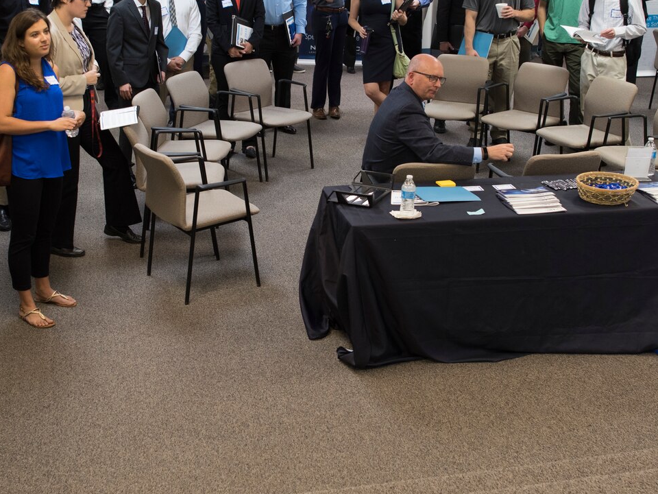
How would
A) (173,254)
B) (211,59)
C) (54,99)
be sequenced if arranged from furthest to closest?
(211,59), (173,254), (54,99)

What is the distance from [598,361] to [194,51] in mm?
4097

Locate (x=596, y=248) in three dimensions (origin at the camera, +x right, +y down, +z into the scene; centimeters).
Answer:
(124, 0, 417)

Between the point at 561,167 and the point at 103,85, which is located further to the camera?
the point at 103,85

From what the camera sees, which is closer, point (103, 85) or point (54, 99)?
point (54, 99)

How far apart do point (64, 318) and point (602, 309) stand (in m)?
2.71

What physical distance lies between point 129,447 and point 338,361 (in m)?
1.09

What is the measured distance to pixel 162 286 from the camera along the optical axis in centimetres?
509

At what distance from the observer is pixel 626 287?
4282mm

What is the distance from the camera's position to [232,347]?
14.5 feet

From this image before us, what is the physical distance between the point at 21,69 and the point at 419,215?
6.55 ft

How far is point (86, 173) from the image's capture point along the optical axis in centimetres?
714

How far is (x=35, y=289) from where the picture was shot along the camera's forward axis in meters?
4.97

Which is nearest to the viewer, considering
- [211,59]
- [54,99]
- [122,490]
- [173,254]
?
[122,490]

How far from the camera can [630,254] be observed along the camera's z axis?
166 inches

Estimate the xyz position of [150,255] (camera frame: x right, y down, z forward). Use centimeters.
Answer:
(-103, 4, 516)

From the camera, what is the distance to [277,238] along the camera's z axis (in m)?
5.76

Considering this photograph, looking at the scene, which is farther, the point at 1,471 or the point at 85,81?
the point at 85,81

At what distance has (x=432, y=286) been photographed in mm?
4064

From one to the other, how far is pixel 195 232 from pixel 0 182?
41.6 inches

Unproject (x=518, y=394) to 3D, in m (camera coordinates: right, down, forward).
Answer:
(0.83, 0.64, 4.01)

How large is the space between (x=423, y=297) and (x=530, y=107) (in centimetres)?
332

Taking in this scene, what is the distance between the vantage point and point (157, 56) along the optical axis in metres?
6.56
